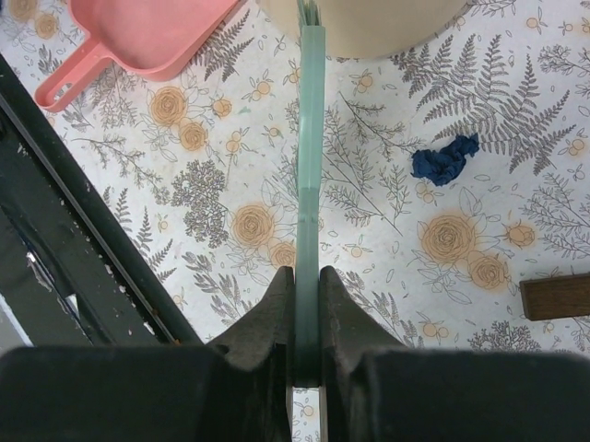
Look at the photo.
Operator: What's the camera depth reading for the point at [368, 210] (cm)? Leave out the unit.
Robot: 34.4
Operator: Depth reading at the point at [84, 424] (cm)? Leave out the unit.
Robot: 3.1
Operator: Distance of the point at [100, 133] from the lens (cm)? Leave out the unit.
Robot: 41.4
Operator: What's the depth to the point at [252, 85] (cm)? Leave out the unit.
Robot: 37.4
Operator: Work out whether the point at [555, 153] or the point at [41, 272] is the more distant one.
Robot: point at [41, 272]
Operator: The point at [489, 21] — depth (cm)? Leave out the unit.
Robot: 32.5
